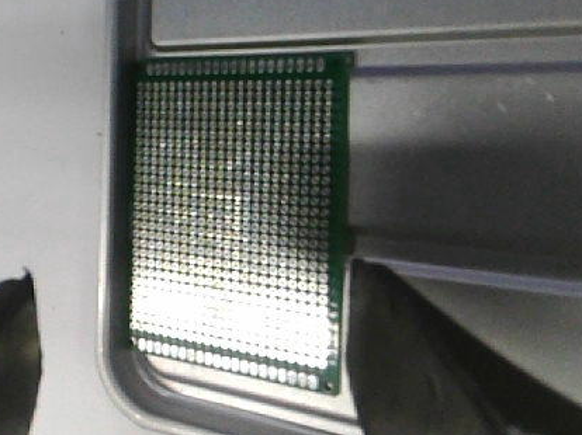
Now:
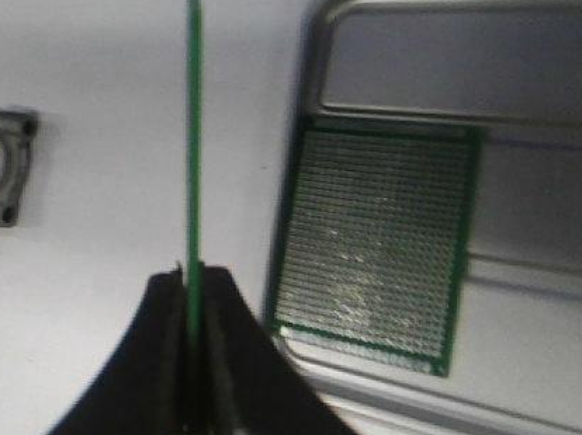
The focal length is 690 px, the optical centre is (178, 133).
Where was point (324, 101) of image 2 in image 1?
[154, 39]
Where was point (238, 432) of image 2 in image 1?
on the gripper
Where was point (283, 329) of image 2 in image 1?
[141, 342]
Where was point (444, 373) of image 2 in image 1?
[335, 389]
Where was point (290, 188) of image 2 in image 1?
[126, 161]
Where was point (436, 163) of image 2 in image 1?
[296, 109]
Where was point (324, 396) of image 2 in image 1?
[188, 429]
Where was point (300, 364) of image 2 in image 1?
[167, 384]
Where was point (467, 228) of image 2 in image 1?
[343, 192]
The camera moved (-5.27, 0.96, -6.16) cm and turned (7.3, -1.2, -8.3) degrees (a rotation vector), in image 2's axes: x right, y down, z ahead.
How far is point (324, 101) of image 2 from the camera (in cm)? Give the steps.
Match in image 1: (154, 39)
Lens distortion: small
Corrected for the turn = (154, 39) rotated by (-7.3, 1.2, 8.3) degrees = (176, 126)
Disparity in x = 176 − 324 = -148 px
Pixels from centre = 176 − 178 = -2 px
Depth = (focal length × move right − pixels from centre × move ahead) / disparity = (690 × (-5.27) − (-2) × (-6.16)) / (-148) = (-3636.3 − 12.32) / (-148) = -3648.62 / (-148) = 24.7 cm
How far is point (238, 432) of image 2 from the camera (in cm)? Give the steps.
Match in image 1: it moves with the camera, so can't triangulate
Depth by eye ≈ 7.0 cm
